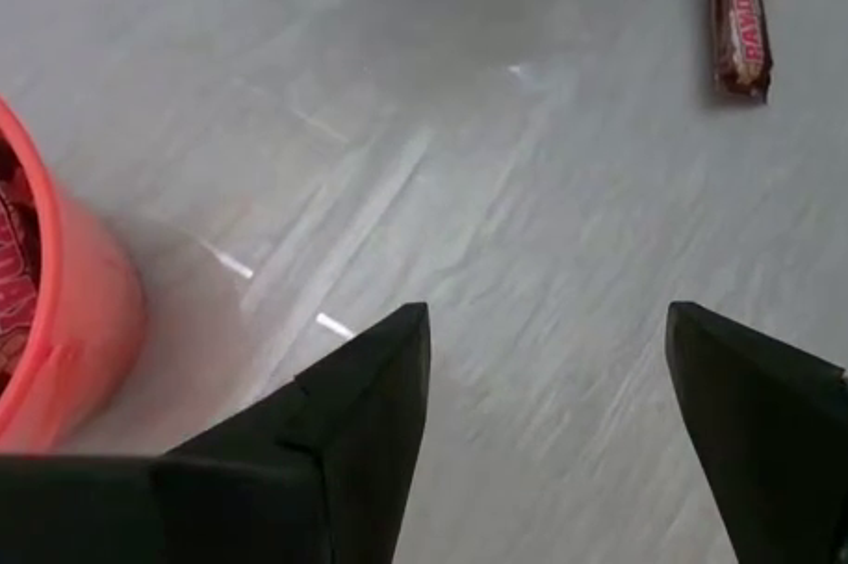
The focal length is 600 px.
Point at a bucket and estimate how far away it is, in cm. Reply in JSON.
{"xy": [88, 323], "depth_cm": 17.1}
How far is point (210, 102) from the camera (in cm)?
27.6
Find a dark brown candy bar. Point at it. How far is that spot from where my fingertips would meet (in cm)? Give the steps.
Where the fingertips would meet: at (550, 341), depth ≈ 11.0 cm
Dark brown candy bar: at (743, 60), depth ≈ 32.3 cm
Forward = object depth - fingertip depth = 32.3 - 11.0 = 21.3 cm
Right of the fingertips ≈ 12.4 cm
Down from the fingertips ≈ -11.4 cm
Total distance = √(forward² + right² + down²) = √(21.3² + 12.4² + (-11.4)²) = 27.2 cm
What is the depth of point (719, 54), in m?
0.329
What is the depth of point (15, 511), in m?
0.035
